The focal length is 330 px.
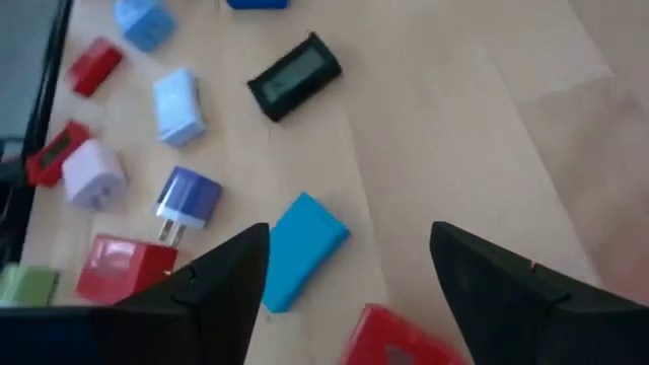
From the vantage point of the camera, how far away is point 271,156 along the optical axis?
232mm

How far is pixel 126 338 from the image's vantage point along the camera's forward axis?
4.1cm

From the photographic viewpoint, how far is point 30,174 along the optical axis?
12.25 inches

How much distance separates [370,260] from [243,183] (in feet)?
0.346

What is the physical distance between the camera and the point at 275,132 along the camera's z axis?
237mm

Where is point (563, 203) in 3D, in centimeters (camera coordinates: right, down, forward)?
(11.6, 1.1, 15.8)

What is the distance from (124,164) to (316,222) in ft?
0.668

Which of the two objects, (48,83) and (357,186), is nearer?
(357,186)

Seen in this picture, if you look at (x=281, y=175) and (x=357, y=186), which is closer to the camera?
(x=357, y=186)

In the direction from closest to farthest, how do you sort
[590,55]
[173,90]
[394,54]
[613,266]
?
1. [613,266]
2. [590,55]
3. [394,54]
4. [173,90]

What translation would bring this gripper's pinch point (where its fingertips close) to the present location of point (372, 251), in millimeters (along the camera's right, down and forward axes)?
(17, 21, 75)

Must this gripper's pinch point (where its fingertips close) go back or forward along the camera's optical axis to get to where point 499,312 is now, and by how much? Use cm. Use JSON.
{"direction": "back", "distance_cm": 3.7}

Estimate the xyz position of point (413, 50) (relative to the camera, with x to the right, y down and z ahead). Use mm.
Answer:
(59, -86, 216)

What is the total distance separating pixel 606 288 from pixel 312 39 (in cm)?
21.9

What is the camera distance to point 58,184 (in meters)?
0.317

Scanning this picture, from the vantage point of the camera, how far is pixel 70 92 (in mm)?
365

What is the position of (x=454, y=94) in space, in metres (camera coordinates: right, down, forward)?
(0.079, -0.051, 0.196)

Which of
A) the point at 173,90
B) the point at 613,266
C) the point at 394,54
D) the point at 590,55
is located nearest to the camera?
the point at 613,266

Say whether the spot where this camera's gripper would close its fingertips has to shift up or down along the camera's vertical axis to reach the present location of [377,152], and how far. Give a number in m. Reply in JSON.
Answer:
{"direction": "up", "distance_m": 0.036}

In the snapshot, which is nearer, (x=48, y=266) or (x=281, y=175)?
(x=281, y=175)

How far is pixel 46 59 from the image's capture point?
1.331 ft

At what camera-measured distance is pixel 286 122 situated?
23.6 centimetres

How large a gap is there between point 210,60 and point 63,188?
0.188 metres

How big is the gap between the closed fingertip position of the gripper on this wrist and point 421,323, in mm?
86

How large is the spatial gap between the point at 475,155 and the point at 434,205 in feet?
0.116

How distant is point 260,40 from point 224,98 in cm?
5.8

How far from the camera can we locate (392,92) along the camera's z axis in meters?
0.212
